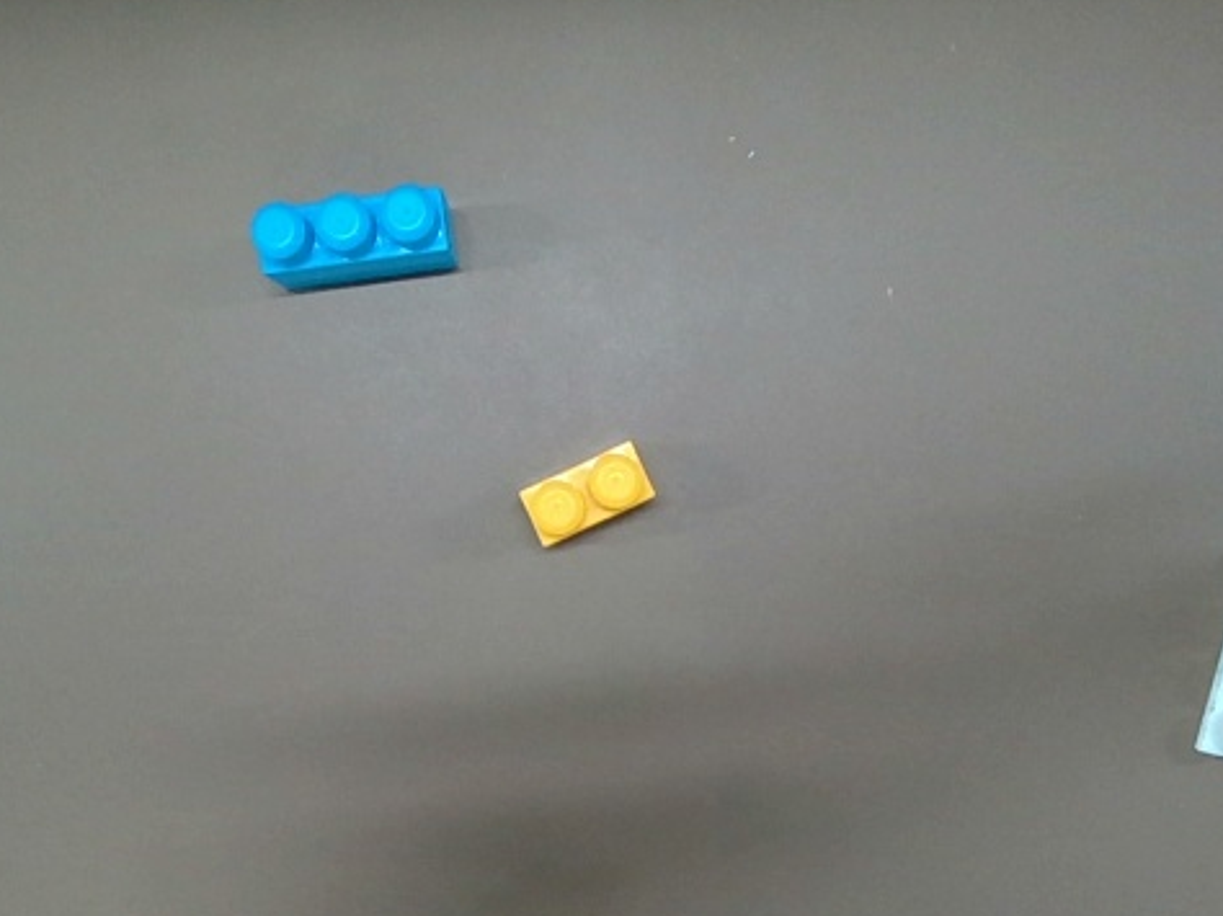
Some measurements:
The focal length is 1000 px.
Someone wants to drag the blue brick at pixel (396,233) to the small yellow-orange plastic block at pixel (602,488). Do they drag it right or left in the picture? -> right
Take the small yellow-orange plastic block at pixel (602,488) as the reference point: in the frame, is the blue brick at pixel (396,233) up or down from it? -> up
